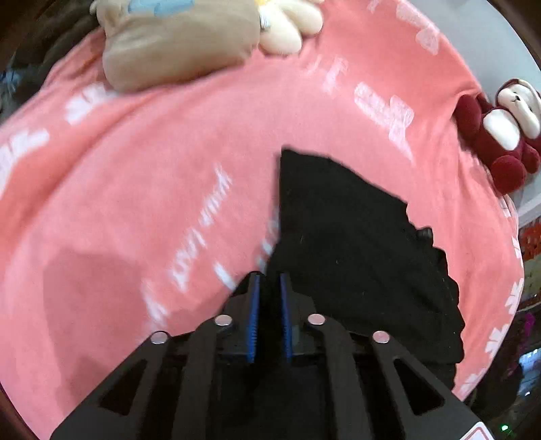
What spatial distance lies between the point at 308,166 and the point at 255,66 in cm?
26.7

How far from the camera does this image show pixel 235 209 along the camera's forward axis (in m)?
0.150

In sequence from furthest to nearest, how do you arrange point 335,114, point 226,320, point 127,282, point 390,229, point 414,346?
point 335,114 → point 390,229 → point 414,346 → point 127,282 → point 226,320

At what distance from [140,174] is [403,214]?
0.911 ft

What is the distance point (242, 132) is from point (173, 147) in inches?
2.80

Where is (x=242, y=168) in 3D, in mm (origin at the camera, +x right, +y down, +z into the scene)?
(-24, -49, 171)

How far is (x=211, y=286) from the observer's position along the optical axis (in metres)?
0.120

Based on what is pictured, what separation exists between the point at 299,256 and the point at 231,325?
0.075 meters

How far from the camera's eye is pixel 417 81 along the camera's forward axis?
0.466 meters

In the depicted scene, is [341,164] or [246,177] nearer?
[246,177]

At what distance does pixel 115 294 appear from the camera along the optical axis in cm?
9.6

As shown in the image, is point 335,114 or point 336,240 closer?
point 336,240

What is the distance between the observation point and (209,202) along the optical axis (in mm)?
146

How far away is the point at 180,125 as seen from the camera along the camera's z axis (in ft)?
0.569

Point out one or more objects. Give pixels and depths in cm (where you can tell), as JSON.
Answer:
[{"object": "beige cushion", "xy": [176, 44]}, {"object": "pink blanket", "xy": [152, 176], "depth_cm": 14.1}, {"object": "black garment", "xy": [355, 254], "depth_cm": 15.4}]

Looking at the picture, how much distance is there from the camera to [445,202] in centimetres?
44.0

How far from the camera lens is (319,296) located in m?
0.129

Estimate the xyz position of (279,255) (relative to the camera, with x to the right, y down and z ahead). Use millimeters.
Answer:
(5, 19, 137)
